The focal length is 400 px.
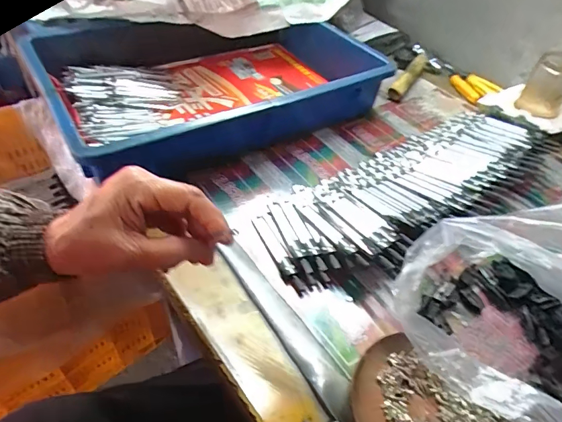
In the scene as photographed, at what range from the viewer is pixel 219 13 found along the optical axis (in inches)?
22.19

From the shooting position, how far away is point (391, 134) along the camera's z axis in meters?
0.579

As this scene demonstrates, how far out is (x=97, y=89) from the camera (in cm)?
54.0

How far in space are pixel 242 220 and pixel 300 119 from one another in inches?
6.60

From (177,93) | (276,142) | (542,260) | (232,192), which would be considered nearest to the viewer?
(542,260)

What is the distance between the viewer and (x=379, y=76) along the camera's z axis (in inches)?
21.08

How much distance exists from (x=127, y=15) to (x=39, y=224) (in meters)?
0.415

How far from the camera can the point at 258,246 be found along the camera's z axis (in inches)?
16.12

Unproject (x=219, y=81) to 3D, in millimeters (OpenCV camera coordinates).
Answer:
(-93, -196, 611)

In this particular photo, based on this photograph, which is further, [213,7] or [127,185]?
[213,7]

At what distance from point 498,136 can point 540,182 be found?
80 millimetres

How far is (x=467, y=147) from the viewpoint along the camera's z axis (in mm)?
510

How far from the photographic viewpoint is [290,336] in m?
0.342

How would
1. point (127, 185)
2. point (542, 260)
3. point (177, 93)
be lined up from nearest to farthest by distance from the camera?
point (127, 185) < point (542, 260) < point (177, 93)

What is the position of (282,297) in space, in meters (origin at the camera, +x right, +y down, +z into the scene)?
(0.001, 0.080, 0.371)

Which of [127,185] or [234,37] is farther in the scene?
[234,37]

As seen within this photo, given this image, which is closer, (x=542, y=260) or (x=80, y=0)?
(x=542, y=260)

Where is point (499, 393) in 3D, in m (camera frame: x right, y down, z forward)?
(0.162, 0.135, 0.299)

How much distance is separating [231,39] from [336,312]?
0.460 m

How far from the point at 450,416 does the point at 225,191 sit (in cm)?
30.7

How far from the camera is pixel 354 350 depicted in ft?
1.115

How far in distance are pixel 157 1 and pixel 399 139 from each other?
1.232ft

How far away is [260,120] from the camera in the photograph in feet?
1.554
